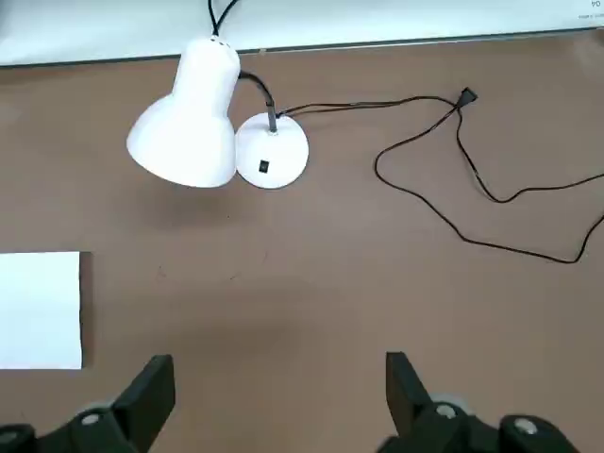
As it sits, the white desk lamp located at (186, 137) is 35.9cm tall.
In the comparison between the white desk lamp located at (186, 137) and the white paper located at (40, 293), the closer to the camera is the white desk lamp.
